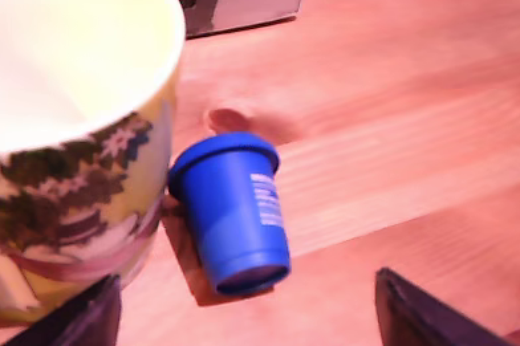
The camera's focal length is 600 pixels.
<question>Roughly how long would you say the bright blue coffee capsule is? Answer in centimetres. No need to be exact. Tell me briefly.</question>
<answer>Around 5 centimetres long.</answer>
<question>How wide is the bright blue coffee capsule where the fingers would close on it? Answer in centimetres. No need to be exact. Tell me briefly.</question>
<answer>Close to 3 centimetres.</answer>
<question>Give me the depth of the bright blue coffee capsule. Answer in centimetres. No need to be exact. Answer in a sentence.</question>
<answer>The depth is 18 centimetres.</answer>
